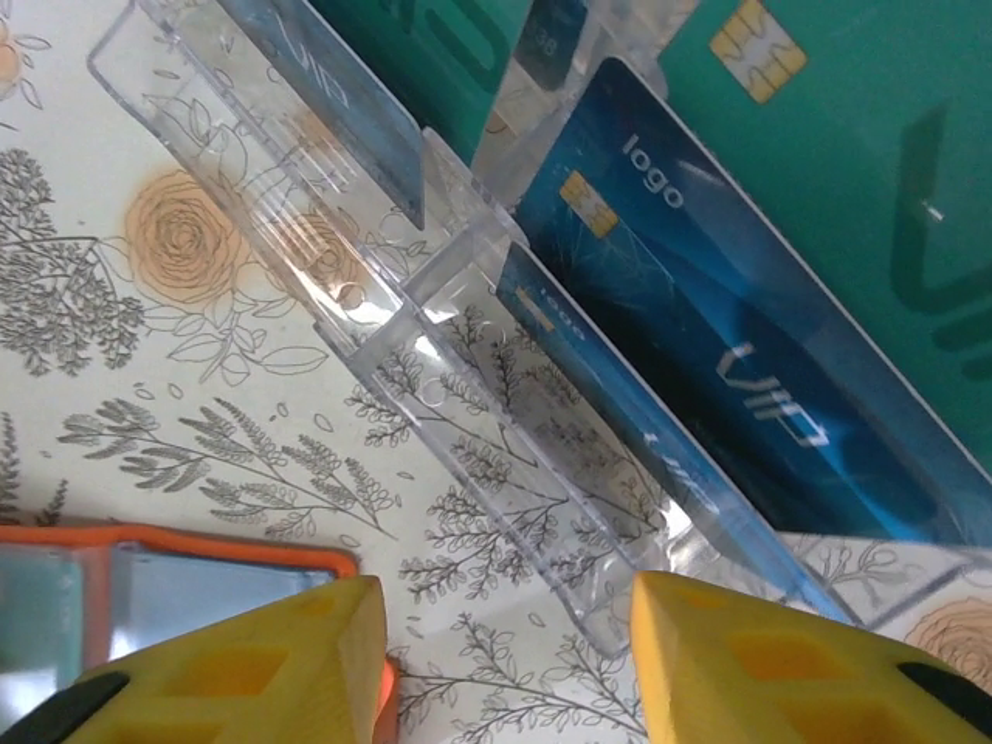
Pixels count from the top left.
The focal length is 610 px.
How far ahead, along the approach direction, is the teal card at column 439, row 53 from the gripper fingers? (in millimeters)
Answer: 47 mm.
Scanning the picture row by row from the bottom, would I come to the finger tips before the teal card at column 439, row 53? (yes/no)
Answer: Yes.
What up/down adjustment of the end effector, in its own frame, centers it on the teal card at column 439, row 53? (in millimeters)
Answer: Up 78 mm.
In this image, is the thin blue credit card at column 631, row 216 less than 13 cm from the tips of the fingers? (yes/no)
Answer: Yes.
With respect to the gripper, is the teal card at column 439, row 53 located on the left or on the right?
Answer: Left.
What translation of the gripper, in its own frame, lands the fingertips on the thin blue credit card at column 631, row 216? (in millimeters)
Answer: Right 20 mm / up 54 mm / forward 27 mm.
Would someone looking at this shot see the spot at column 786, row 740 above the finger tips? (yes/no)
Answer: No.
